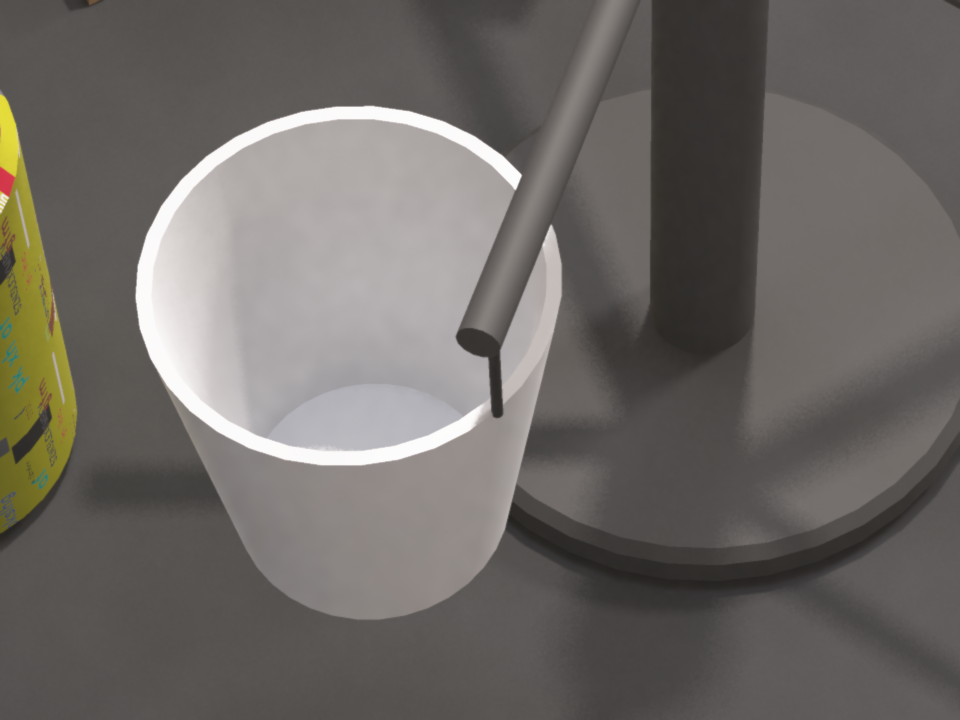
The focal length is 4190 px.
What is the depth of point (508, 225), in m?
0.788
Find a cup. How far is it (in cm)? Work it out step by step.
Position in the image: (347, 351)
Edge pixels: (193, 441), (559, 258)
Size in the image = sqrt((559 - 193)^2 + (441 - 258)^2) = 409 px
Real size ≈ 8.1 cm
Depth = focal length * real size / size in the image = 4190 * 8.1 / 409 = 83.0 cm
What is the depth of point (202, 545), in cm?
102.7
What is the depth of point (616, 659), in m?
1.007
